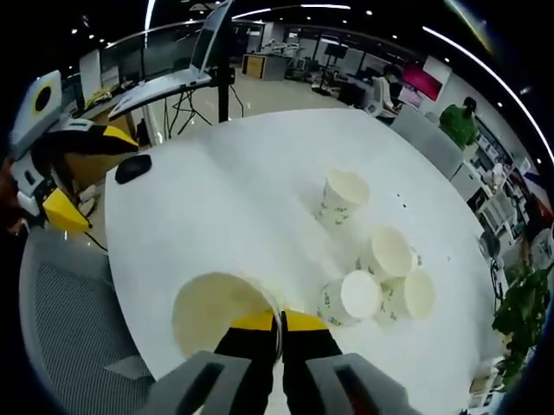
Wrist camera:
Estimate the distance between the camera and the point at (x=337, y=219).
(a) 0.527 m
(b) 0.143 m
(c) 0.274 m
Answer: (c)
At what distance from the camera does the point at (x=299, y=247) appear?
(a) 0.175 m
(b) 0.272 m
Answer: (b)
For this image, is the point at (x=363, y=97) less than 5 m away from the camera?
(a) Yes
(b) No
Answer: (a)
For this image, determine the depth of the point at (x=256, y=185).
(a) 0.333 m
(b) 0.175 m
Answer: (a)
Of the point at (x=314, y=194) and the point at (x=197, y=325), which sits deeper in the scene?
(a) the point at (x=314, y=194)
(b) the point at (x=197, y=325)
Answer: (a)
